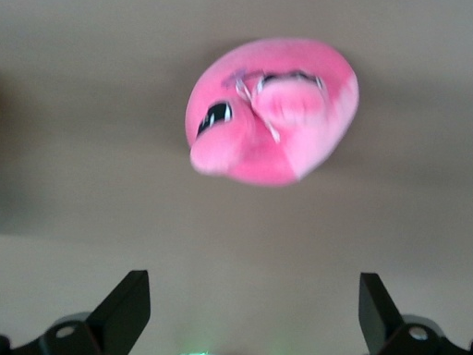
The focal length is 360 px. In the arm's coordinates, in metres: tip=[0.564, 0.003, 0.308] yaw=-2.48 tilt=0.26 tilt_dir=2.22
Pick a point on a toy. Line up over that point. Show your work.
Toy: pixel (272, 110)
Going straight down, the gripper lands at: (268, 155)
Gap right in the image ≈ 0.005 m
Gap up in the image ≈ 0.049 m
Image right, in the arm's axes = (cos(yaw), sin(yaw)) = (cos(-2.48), sin(-2.48)) = (-0.789, -0.614)
Image up, in the arm's axes = (-sin(yaw), cos(yaw)) = (0.614, -0.789)
Move = gap right · image right + gap up · image up = 0.005 · (-0.789, -0.614) + 0.049 · (0.614, -0.789) = (0.026, -0.042) m
New position = tip + move = (0.564, 0.003) + (0.026, -0.042) = (0.590, -0.039) m
Length of the move = √(0.026² + (-0.042)²) = 0.049 m
Lined up to begin with (within 0.02 m)? 0.049 ≥ 0.02, so no
